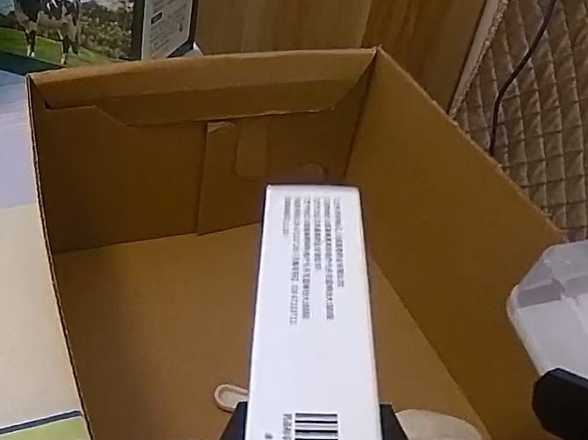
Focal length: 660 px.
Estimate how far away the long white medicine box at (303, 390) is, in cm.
12.4
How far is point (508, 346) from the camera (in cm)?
33.3
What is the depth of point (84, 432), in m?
0.32
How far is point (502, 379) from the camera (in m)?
0.34
